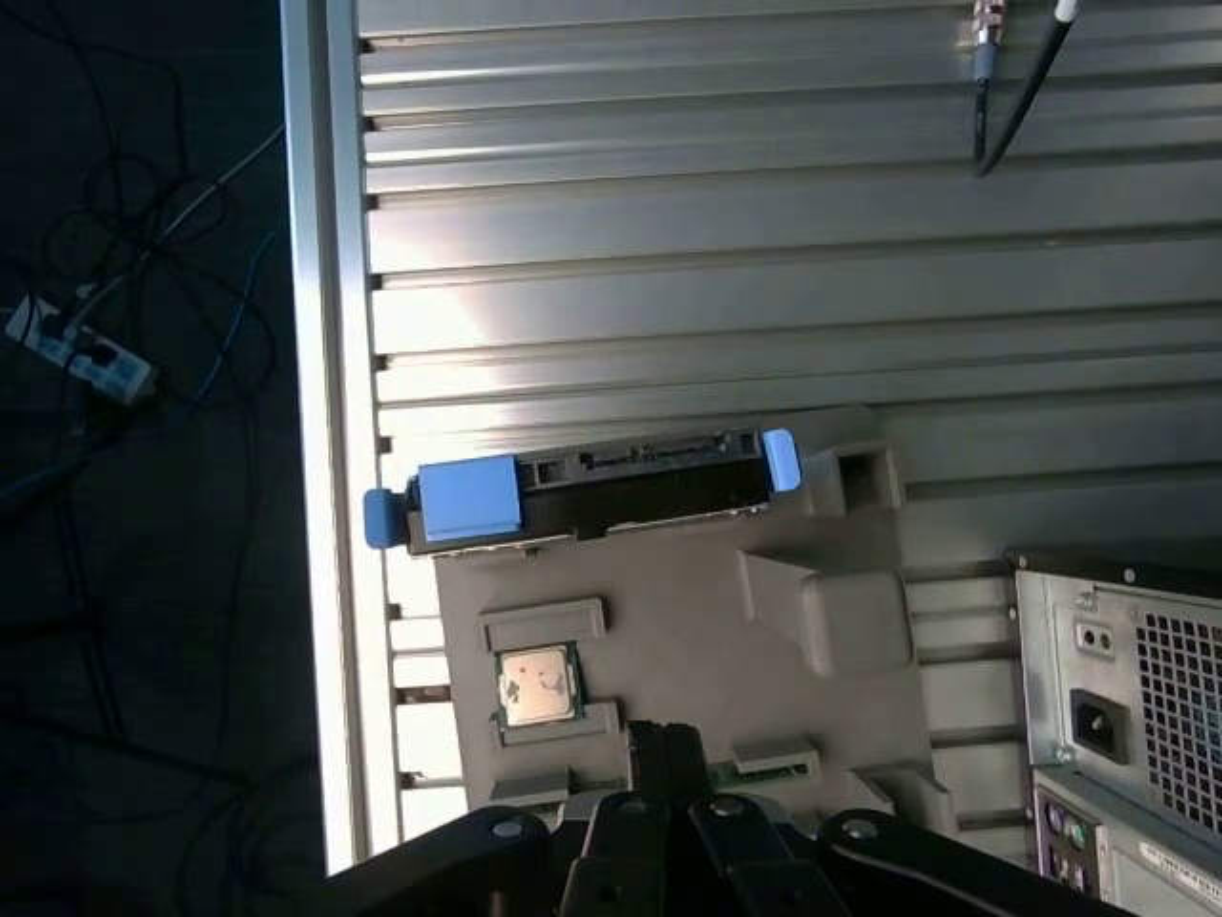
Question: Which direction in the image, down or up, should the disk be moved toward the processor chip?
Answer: down

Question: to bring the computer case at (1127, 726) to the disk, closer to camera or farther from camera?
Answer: closer

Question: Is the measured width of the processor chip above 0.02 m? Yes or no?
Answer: yes

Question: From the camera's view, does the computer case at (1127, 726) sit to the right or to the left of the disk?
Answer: right

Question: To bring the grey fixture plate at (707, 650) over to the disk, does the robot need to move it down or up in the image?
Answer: up

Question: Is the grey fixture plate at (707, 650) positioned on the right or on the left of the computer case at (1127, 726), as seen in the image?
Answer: left

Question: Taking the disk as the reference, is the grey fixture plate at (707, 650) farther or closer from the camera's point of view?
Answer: farther

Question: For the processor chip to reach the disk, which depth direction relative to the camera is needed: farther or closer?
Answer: closer

